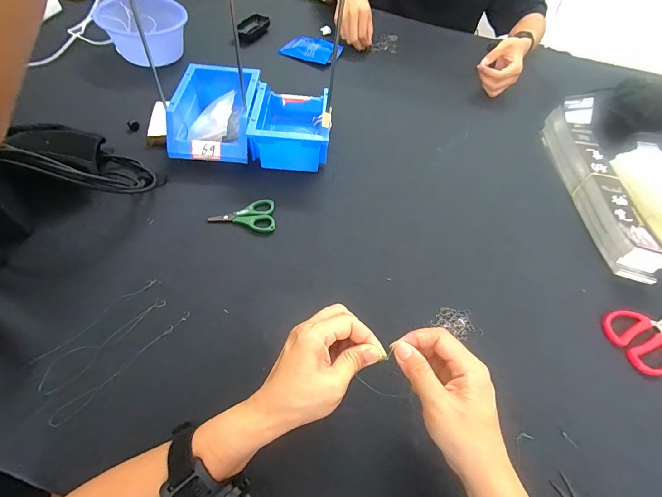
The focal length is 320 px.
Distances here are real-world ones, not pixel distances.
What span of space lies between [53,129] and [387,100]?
1.978ft

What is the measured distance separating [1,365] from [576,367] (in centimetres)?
67.2

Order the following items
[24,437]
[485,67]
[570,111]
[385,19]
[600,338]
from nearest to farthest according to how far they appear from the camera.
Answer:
[24,437] → [600,338] → [570,111] → [485,67] → [385,19]

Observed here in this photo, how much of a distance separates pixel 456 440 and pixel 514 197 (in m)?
0.417

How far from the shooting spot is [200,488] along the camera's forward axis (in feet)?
0.809

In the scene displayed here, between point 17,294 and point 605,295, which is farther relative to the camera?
point 605,295

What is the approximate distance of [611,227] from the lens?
48.8 cm

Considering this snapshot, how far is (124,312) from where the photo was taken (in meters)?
0.394

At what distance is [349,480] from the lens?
332mm

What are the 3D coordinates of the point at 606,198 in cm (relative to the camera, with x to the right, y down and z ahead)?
(44.0, -7.9, 51.5)

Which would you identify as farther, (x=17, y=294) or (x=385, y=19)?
(x=385, y=19)

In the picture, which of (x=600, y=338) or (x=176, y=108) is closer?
(x=600, y=338)

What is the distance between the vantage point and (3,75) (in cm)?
13.4

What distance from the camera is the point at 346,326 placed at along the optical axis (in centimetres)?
29.1

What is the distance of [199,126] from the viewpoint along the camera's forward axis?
1.782 feet

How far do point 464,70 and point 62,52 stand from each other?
91.4 centimetres

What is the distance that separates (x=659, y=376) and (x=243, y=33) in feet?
3.304

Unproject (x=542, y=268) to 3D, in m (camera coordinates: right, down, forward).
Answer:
(0.319, 0.030, 0.487)

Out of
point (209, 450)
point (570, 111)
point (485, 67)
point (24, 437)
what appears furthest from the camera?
point (485, 67)

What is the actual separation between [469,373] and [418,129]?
0.532 meters

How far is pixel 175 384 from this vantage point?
352mm

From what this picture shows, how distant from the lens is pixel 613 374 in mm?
401

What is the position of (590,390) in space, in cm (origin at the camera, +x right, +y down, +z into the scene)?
(31.2, 17.1, 39.0)
